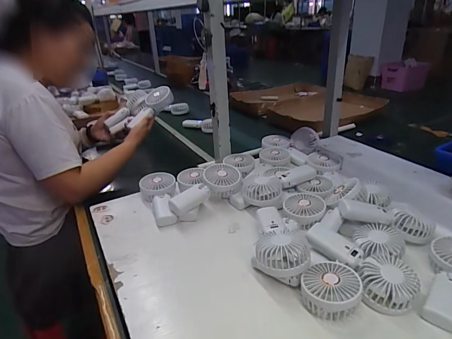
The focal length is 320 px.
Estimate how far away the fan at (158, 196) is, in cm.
75.8
